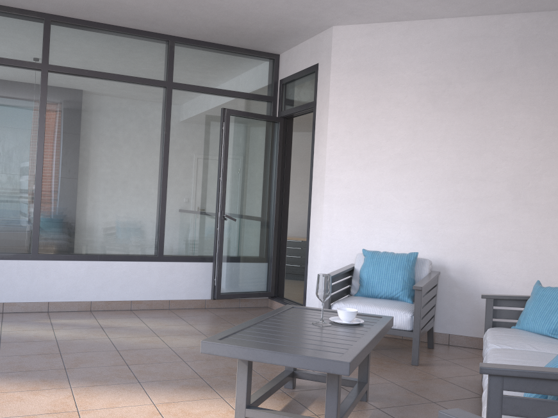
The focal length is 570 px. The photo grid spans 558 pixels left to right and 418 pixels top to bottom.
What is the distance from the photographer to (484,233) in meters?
4.96

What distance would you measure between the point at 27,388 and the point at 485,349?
2.68 metres

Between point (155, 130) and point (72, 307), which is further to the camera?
point (155, 130)

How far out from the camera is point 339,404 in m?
2.70

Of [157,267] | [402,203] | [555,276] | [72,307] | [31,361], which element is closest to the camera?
[31,361]

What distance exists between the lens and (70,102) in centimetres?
559

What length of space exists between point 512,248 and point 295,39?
2968 mm

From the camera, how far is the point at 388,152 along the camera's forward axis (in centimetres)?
525

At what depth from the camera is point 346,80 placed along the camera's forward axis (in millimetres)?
5399

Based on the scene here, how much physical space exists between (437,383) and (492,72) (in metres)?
2.72

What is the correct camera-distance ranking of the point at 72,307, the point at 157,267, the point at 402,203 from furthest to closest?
1. the point at 157,267
2. the point at 72,307
3. the point at 402,203

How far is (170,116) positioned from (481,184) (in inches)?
125

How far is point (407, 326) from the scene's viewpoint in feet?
14.2

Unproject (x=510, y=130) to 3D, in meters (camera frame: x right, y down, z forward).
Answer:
(1.98, -0.67, 4.91)

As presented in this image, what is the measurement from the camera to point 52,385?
3.32m

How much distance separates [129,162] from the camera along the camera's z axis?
19.2 feet

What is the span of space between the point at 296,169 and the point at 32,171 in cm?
588

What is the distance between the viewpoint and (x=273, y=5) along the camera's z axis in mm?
4978

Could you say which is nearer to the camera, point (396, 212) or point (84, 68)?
point (396, 212)

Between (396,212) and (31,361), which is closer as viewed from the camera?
(31,361)

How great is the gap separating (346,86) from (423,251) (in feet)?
5.57

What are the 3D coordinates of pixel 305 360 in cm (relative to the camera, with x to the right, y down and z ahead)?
(11, 66, 248)

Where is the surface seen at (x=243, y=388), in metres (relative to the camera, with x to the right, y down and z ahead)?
(-0.18, 0.89, 2.82)
